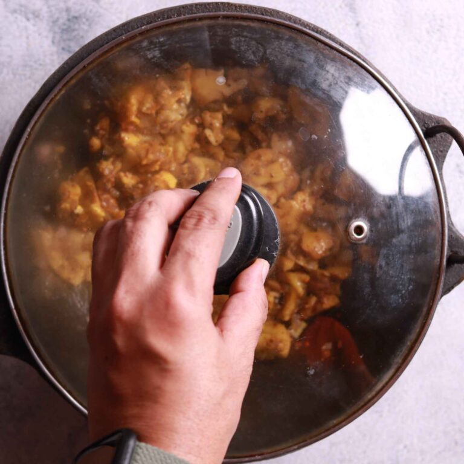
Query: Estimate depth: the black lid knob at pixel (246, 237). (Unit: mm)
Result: Maybe 507 mm.
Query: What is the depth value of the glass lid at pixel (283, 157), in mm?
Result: Depth: 567 mm.
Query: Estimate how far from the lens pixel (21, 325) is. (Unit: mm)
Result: It's about 576 mm away.
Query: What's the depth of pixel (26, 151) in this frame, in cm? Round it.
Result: I'd estimate 57 cm.
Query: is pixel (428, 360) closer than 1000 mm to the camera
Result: yes
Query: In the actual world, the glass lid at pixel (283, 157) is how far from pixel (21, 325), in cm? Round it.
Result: It's about 20 cm.
